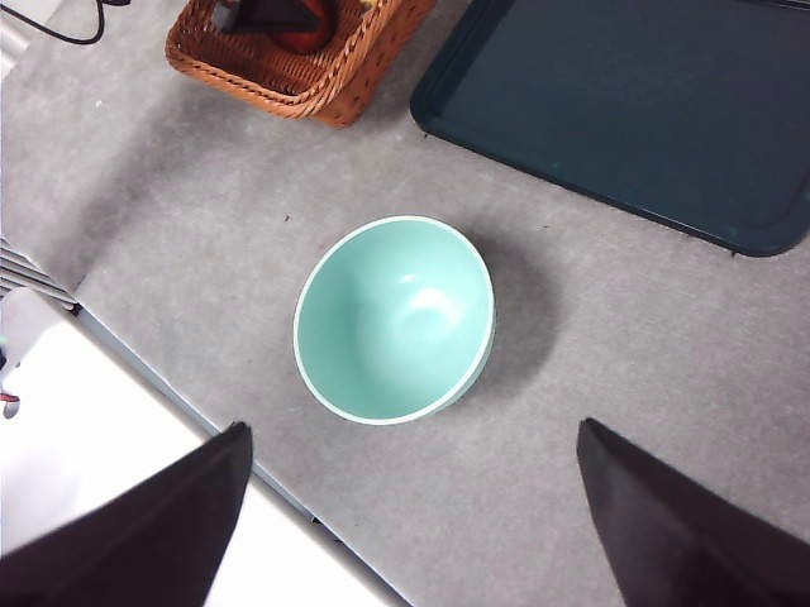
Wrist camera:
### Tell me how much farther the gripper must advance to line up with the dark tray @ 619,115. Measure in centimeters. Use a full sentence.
The fingertips would come level with the dark tray @ 619,115 after a forward move of 27.1cm.

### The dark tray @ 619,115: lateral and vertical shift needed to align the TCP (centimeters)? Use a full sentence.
To point right at the dark tray @ 619,115, I need to shift 12.7cm to the right and 5.1cm up.

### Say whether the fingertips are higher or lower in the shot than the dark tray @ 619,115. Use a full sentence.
In the shot, the fingertips appear lower than the dark tray @ 619,115.

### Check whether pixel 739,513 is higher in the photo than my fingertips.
No.

